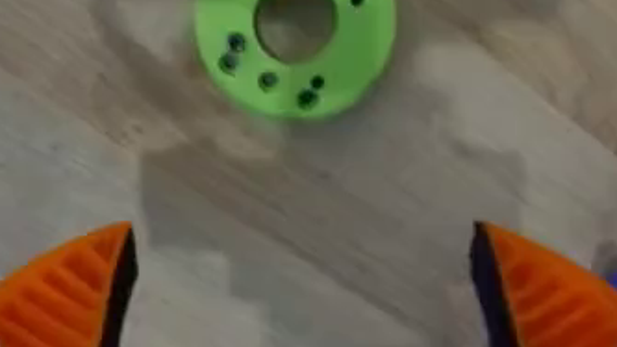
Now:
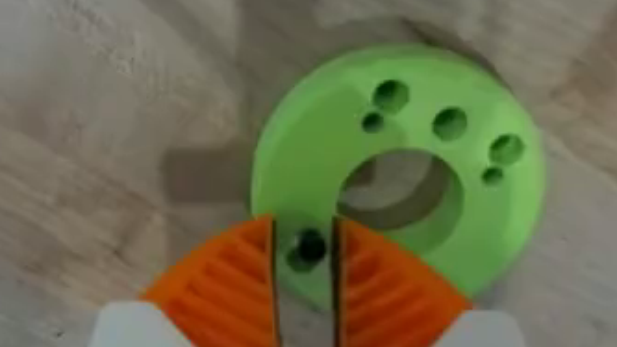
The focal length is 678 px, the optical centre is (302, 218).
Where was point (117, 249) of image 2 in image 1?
[103, 74]
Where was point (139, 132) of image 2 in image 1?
out of view
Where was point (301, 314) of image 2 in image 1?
[236, 133]
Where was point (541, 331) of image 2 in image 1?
[420, 158]
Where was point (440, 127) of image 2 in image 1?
out of view
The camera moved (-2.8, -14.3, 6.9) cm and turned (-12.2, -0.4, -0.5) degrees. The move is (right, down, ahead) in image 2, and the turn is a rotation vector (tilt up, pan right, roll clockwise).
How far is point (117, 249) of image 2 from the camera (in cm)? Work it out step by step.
In image 1: (103, 74)
Lens distortion: small
Corrected for the turn = (103, 74) rotated by (12.2, 0.4, 0.5) degrees = (96, -88)
Shift in y = -88 - 249 = -337 px
Pixels from centre = -88 - 218 = -306 px
Depth = (focal length * move down - pixels from centre * move ahead) / shift = (678 * (-14.3) - (-306) * 6.9) / (-337) = (-9695.4 - (-2111.4)) / (-337) = -7584 / (-337) = 22.5 cm
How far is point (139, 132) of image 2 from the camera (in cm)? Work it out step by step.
In image 1: out of view, so can't triangulate
Depth ~ 20.5 cm
